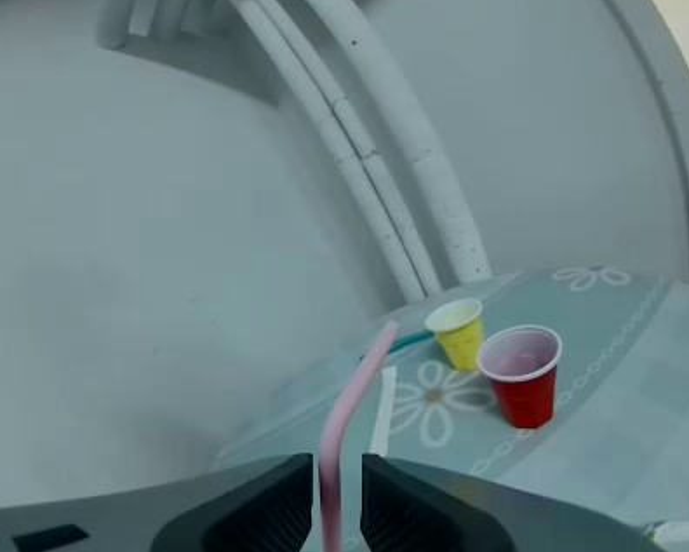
Input: i need the depth for the point at (498, 251)
Tell me briefly.
Output: 710 millimeters or so.
Input: i need the depth for the point at (414, 380)
Tell me briefly.
Output: 349 millimeters or so.
Input: i need the depth for the point at (388, 256)
Tell me briefly.
Output: 718 millimeters or so.
Input: i need the depth for the point at (296, 265)
Tell me briefly.
Output: 856 millimeters or so.
Input: i need the depth for the point at (385, 422)
Tell me briefly.
Output: 290 millimeters or so.
Input: i need the depth for the point at (228, 161)
Tell me briefly.
Output: 789 millimeters or so.
Input: How far is the point at (220, 126) from where the picture was taken? Tell me briefly.
Output: I'd estimate 801 millimeters.
Input: How much distance lies between the point at (220, 126) and the point at (228, 161), point to point? Tell me briefly.
Output: Looks like 145 millimeters.
